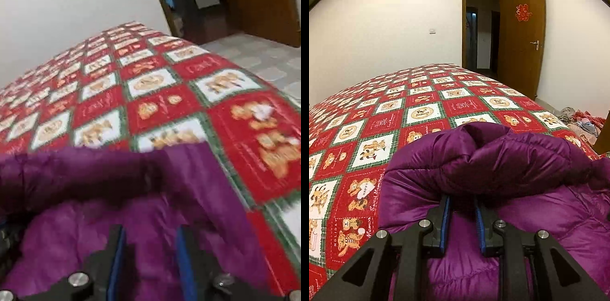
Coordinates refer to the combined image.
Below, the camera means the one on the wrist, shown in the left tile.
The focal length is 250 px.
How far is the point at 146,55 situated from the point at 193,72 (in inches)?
7.55

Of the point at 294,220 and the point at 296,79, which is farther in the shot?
the point at 296,79

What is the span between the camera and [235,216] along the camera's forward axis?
140 millimetres

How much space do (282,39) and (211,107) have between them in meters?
2.02

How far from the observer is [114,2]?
168.9cm

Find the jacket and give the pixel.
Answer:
[138,209]

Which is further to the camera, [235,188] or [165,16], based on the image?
[165,16]

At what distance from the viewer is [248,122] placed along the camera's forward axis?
0.25 meters

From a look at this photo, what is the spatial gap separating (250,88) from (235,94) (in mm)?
25

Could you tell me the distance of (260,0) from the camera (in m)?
1.69

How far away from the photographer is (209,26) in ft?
8.15

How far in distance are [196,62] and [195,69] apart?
0.04 metres

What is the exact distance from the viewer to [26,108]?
573mm

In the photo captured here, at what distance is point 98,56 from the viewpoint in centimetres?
69.1

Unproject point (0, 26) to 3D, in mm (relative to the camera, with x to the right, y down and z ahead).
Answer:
(-1123, -981, 1494)

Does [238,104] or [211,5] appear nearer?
[238,104]

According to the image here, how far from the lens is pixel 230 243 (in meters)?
0.13

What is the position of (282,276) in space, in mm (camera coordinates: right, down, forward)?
(85, 78, 128)
